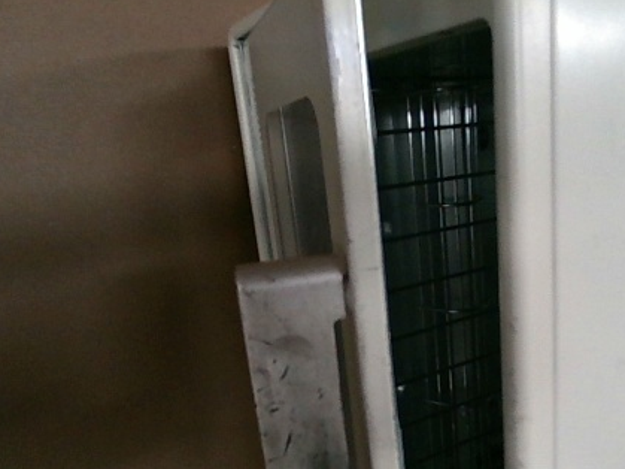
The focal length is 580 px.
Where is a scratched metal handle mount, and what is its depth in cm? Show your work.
Pixel: (290, 380)
Edge pixels: (255, 400), (339, 389)
Size in the image = sqrt((339 - 255)^2 + (400 - 389)^2) = 85 px
True size ≈ 2.2 cm
Depth = focal length * true size / size in the image = 580 * 2.2 / 85 = 15.0 cm
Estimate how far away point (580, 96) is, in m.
0.140
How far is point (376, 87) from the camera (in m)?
0.303
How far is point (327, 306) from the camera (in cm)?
14.4
